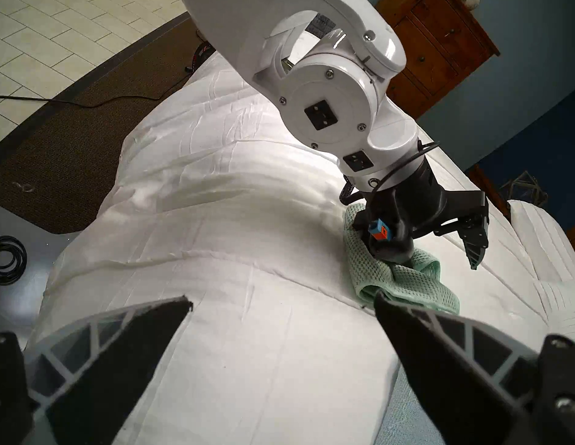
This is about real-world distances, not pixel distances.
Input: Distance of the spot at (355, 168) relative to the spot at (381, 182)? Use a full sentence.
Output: The distance separating the spot at (381, 182) and the spot at (355, 168) is roughly 29mm.
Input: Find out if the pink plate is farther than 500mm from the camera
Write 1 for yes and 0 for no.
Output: I can't see the pink plate here.
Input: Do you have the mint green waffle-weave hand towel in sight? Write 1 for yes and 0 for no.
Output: 1
